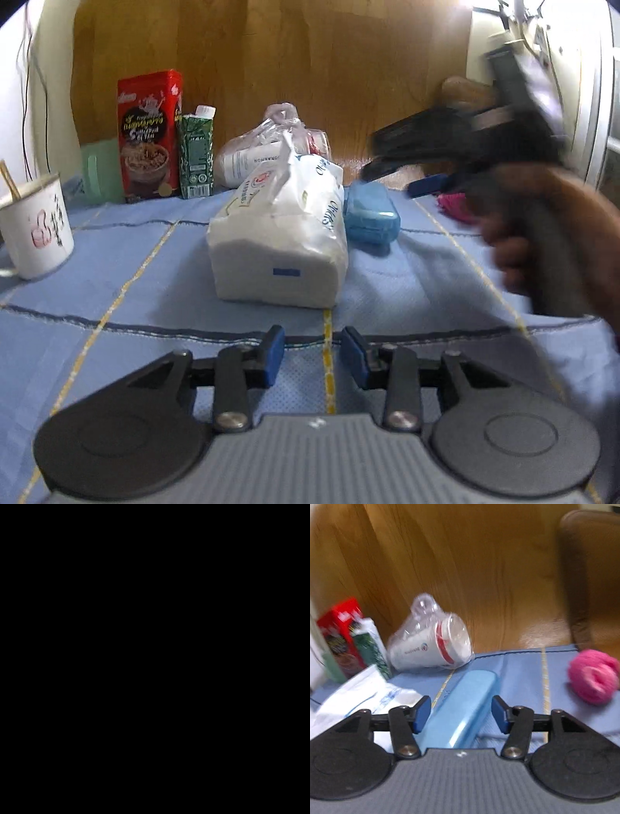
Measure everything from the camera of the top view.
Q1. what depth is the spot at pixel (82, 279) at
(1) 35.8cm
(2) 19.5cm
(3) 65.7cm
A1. (2)

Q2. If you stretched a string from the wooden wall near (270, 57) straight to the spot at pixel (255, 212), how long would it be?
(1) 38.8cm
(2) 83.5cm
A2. (1)

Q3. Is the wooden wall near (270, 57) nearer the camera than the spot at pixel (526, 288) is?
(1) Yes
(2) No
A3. (2)

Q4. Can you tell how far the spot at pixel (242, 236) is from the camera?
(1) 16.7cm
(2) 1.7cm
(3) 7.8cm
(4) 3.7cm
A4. (1)

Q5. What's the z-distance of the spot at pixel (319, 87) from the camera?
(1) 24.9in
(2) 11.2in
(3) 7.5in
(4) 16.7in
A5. (4)

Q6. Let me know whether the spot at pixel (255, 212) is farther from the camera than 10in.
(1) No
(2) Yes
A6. (1)

